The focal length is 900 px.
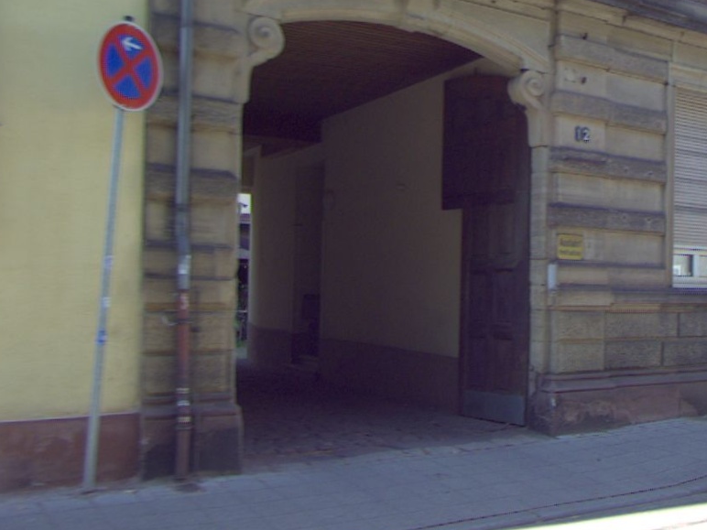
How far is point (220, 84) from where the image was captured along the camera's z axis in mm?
7153

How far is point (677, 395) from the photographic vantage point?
9.55 m

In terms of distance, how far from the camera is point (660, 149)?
955 cm

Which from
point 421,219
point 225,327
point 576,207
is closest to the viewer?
point 225,327

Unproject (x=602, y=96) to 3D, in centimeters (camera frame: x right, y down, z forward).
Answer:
(257, -167, 906)

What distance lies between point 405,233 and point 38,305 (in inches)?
224

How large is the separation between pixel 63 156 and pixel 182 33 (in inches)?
47.7

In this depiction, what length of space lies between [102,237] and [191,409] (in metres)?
1.40

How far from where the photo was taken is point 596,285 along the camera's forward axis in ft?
29.4

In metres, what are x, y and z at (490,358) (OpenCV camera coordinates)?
(1.46, 0.95, 9.41)

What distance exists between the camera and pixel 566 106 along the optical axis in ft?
28.9

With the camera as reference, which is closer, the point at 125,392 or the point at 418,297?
the point at 125,392

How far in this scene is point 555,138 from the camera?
28.8 ft

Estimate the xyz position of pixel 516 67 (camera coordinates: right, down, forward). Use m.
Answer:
(1.59, -1.85, 8.61)

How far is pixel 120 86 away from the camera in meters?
6.69

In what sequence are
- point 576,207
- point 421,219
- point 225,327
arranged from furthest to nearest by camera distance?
point 421,219 → point 576,207 → point 225,327

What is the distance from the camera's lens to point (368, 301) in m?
12.5

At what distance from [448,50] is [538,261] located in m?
2.84

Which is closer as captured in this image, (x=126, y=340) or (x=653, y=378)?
(x=126, y=340)

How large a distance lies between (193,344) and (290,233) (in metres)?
8.45

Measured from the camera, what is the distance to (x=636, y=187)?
9364 millimetres

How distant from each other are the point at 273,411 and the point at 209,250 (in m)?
3.39
